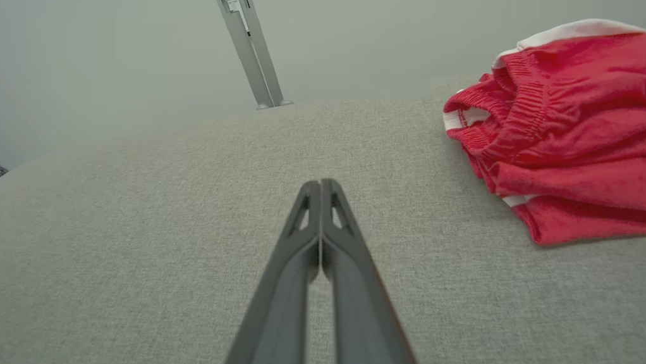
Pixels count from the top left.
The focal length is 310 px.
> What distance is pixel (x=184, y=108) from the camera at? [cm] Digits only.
83.6
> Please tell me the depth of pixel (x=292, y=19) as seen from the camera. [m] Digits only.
0.674
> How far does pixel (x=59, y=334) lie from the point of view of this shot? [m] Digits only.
0.222
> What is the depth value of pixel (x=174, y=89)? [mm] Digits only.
803
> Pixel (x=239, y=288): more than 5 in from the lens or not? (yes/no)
yes
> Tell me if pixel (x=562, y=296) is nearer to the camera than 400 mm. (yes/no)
yes
